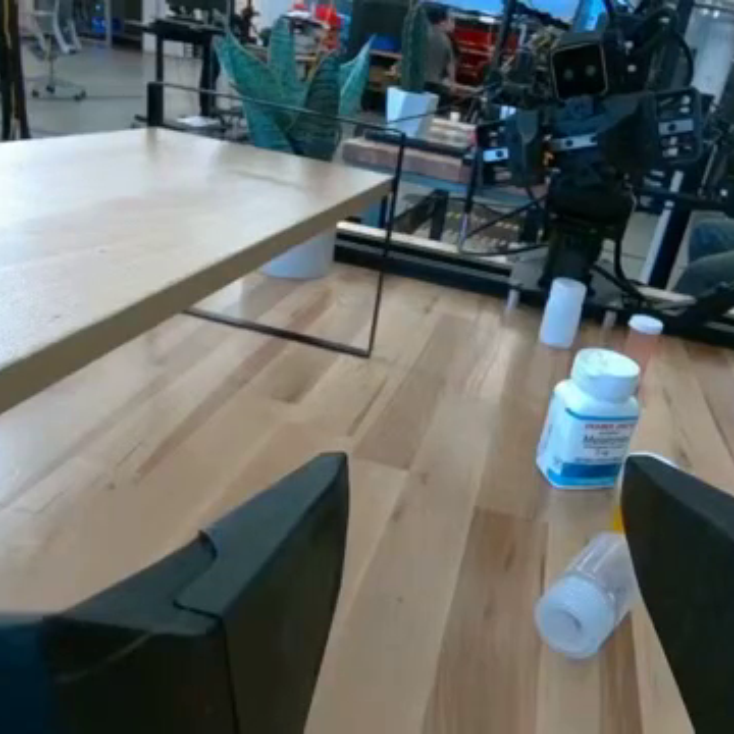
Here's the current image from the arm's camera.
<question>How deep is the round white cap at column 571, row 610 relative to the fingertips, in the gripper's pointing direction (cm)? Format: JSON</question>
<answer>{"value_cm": 14.0}</answer>
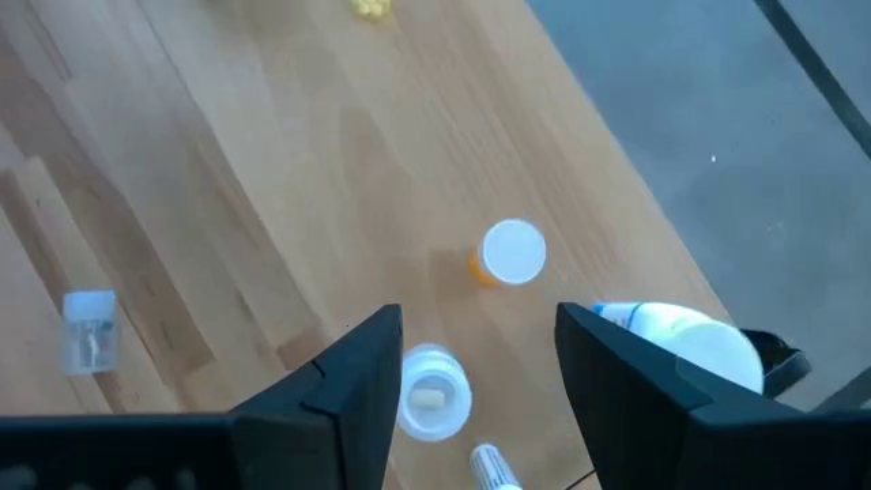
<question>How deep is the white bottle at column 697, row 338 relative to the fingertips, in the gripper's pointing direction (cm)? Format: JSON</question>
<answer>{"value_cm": 3.8}</answer>
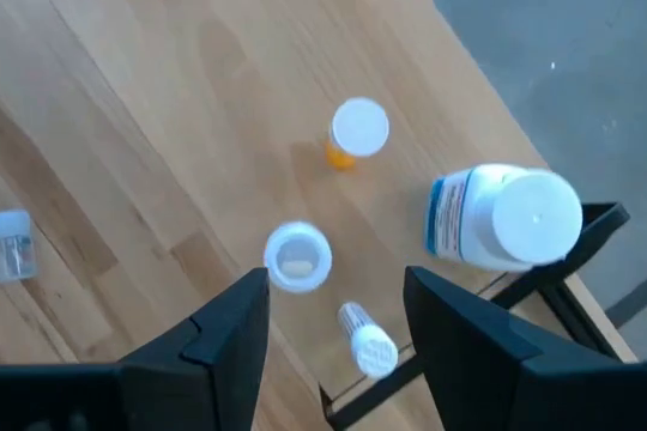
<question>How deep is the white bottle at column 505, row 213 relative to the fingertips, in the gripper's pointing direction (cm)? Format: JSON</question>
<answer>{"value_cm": 5.1}</answer>
